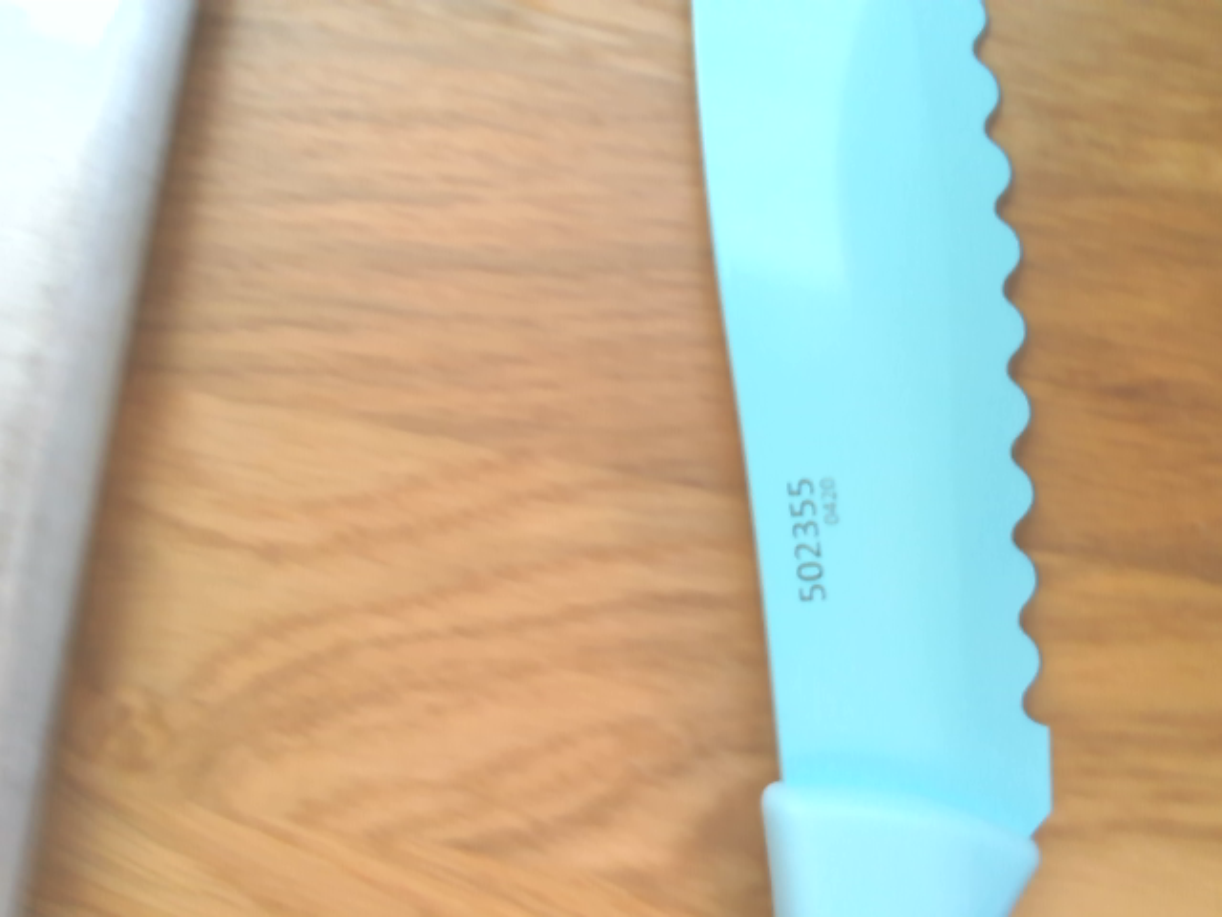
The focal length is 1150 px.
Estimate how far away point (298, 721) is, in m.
0.152
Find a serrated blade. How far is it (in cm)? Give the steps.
Position in the image: (862, 384)
Edges: (748, 467), (1014, 443)
Size in the image = sqrt((1014 - 748)^2 + (467 - 443)^2) = 267 px
Real size ≈ 3.4 cm
Distance = focal length * real size / size in the image = 1150 * 3.4 / 267 = 14.6 cm
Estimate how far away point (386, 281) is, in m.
0.152
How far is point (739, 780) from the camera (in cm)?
15.3
